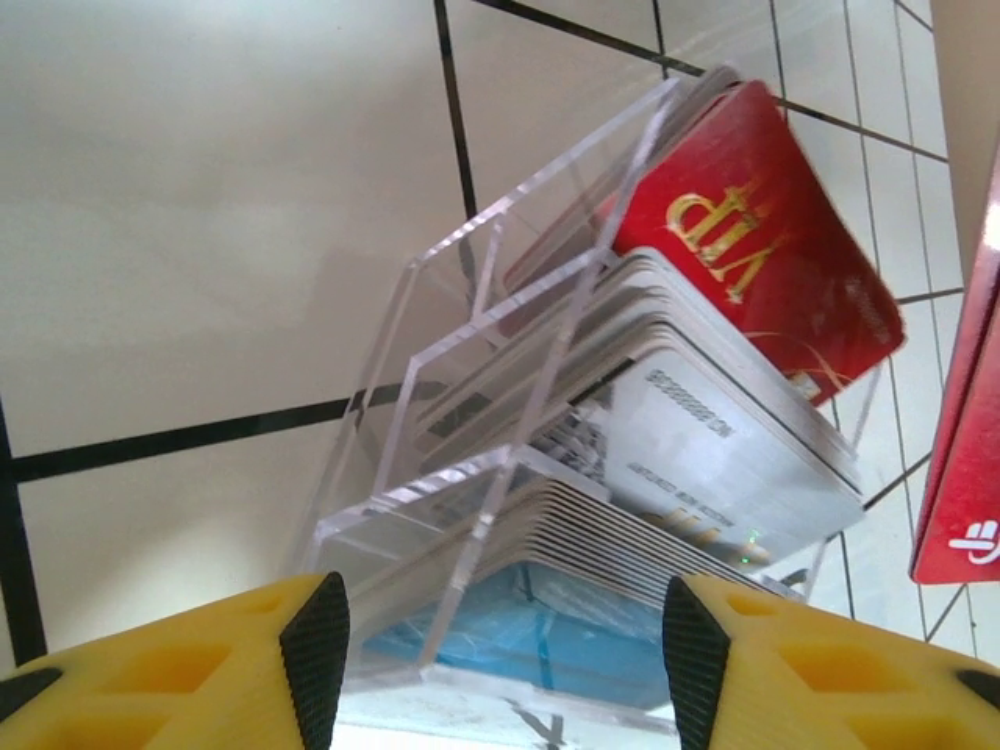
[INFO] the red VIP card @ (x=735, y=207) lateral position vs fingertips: Right by 38 millimeters.
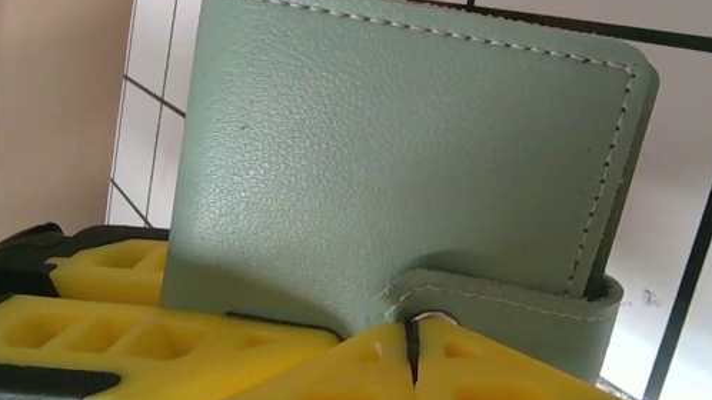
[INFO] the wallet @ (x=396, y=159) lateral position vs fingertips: Left by 3 millimeters.
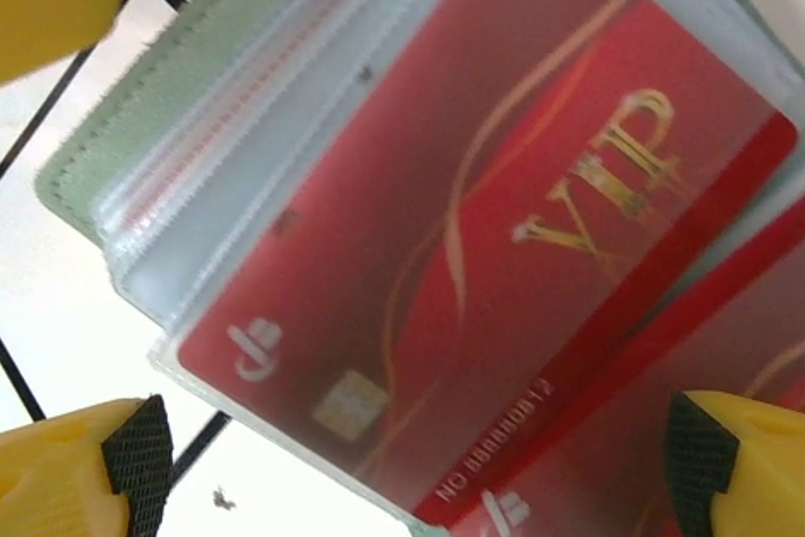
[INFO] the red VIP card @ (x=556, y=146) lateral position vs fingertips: Right by 18 millimeters.
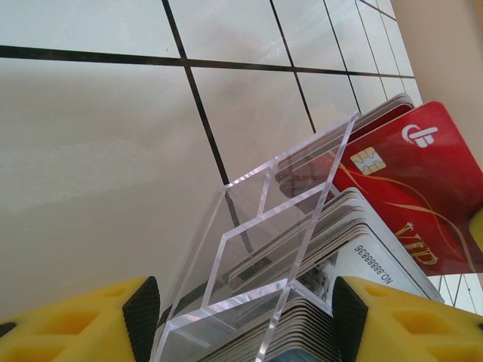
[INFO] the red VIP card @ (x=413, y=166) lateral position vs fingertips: Right by 59 millimeters.
